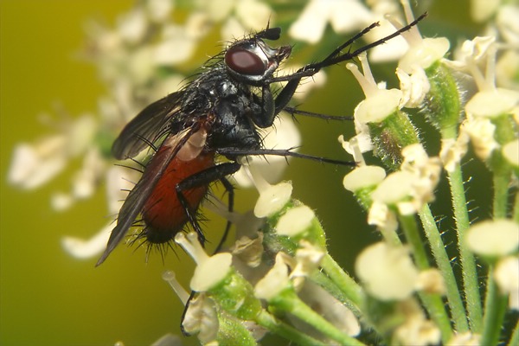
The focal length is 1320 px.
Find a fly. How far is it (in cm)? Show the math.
Position in the image: (210, 133)
Opposite edges: (99, 260), (426, 14)
Size in the image = √((426 - 99)² + (260 - 14)²) = 409 px
Physical size ≈ 1.4 cm
Depth = focal length · physical size / size in the image = 1320 · 1.4 / 409 = 4.5 cm
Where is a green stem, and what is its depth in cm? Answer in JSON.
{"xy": [464, 250], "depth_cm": 3.9}
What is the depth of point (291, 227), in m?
0.039
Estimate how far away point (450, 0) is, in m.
0.058
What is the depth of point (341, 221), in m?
0.053
